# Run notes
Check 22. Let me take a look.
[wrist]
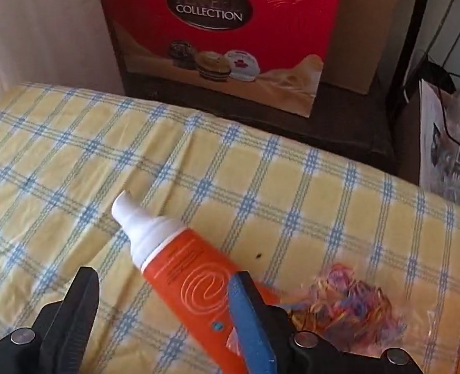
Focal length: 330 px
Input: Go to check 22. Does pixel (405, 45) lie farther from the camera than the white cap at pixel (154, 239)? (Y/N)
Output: Y.
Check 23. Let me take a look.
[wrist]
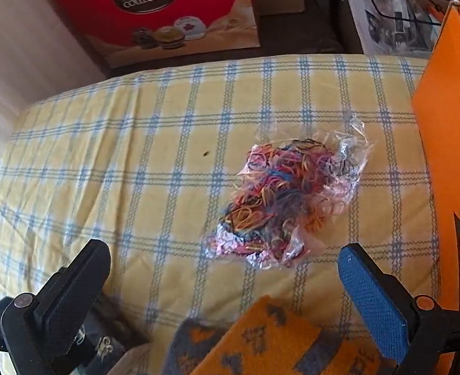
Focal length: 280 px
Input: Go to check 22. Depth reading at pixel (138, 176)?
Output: 20.6 centimeters.
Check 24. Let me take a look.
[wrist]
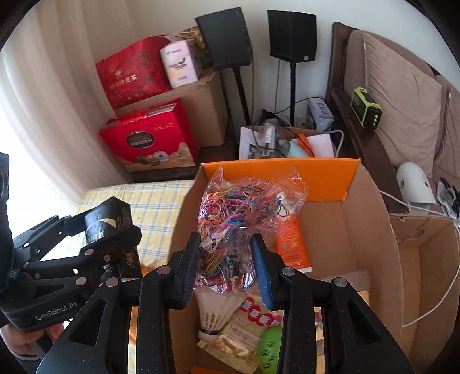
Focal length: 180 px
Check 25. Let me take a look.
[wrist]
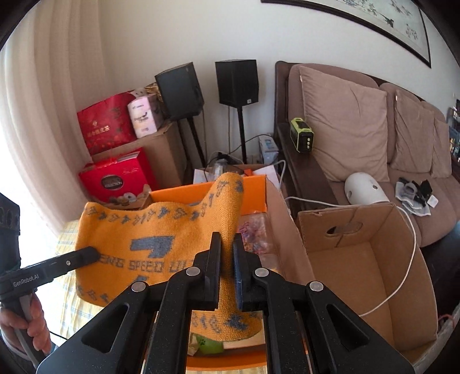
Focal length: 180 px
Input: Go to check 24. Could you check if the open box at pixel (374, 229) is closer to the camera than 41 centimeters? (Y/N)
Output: Y.
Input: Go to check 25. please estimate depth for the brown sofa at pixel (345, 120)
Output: 61.1 centimeters.
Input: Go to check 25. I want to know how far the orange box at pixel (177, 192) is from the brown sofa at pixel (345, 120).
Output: 75.2 centimeters.
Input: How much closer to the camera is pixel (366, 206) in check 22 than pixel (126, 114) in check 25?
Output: 37.7 centimeters.
